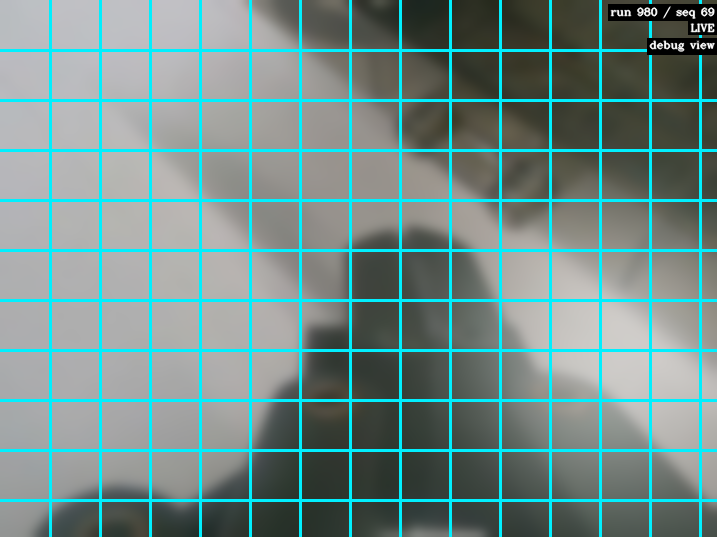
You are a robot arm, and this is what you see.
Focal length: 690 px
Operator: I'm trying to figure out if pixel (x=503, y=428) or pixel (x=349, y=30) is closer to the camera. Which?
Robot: pixel (x=503, y=428)
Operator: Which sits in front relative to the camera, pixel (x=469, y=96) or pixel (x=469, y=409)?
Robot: pixel (x=469, y=409)
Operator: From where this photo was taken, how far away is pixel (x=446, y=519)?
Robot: 8.1 cm
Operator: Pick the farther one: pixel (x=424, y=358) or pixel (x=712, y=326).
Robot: pixel (x=712, y=326)
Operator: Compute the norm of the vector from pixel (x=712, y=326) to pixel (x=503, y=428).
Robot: 7.1 cm
